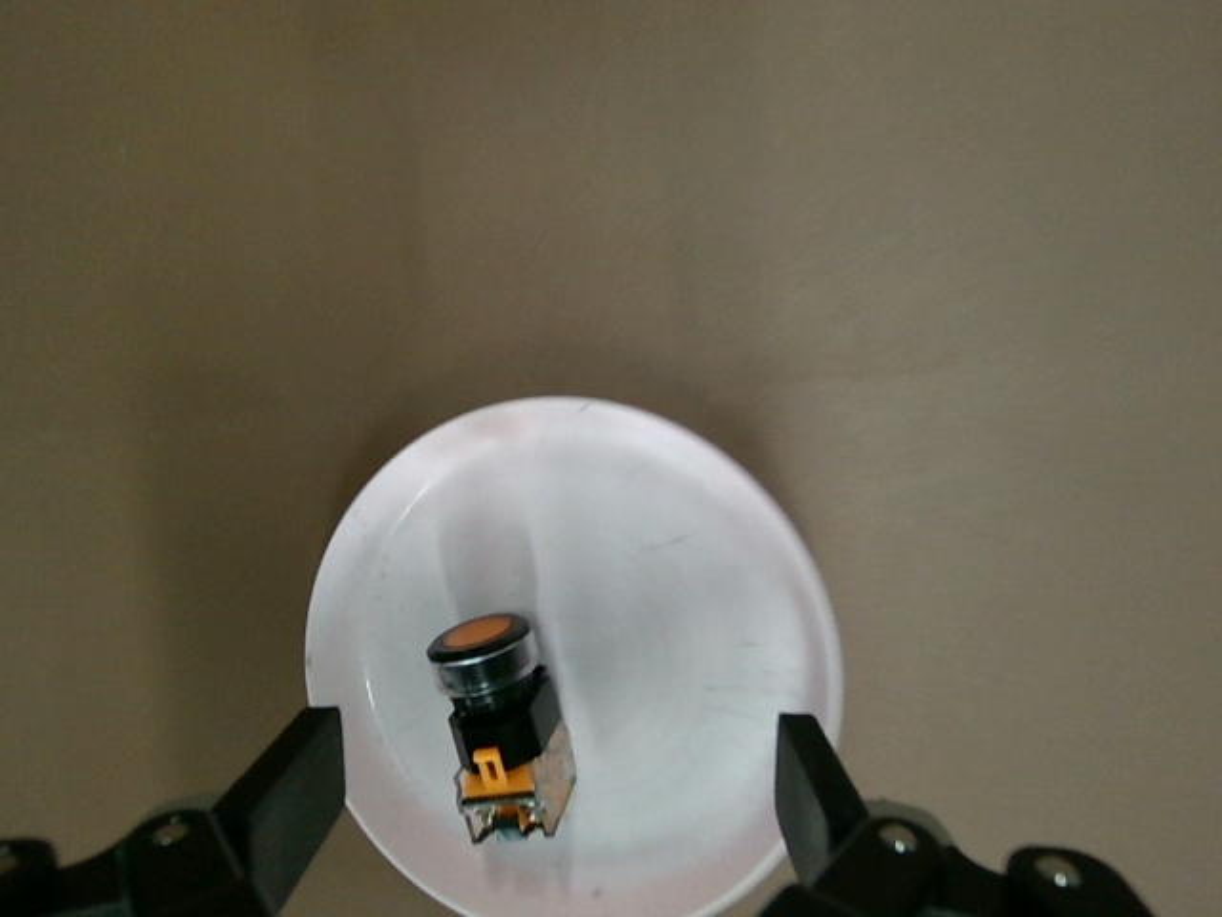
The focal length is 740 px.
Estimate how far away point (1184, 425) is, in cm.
22.8
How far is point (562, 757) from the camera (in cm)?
25.5
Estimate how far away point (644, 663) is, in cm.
25.9
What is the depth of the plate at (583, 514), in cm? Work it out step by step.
Real span ≈ 18.5 cm
Edge pixels: (306, 657), (839, 657)
Span in pixels = 839 − 306 = 533 px
Depth = focal length × real span ÷ span in pixels = 740 × 18.5 ÷ 533 = 25.7 cm
